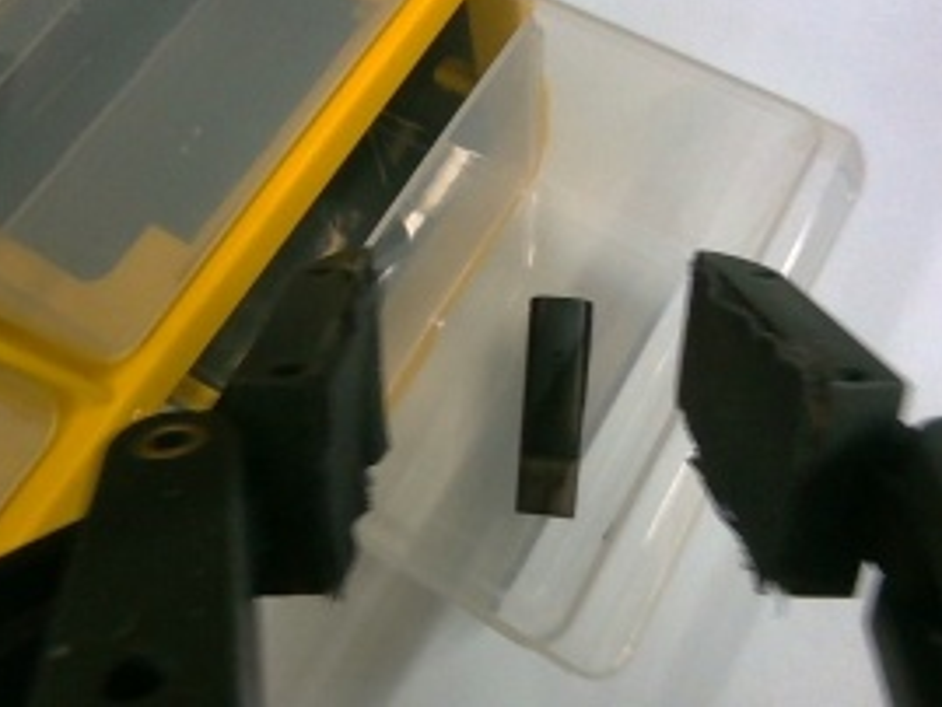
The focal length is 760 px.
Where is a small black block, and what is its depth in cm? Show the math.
Location: (555, 407)
Opposite edges: (546, 516), (562, 299)
Apparent size = √((562 - 546)² + (516 - 299)²) = 218 px
Actual size ≈ 5.8 cm
Distance from the camera = focal length · actual size / apparent size = 760 · 5.8 / 218 = 20.2 cm
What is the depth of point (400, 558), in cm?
22.8
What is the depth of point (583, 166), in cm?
26.9
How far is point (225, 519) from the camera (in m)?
0.062
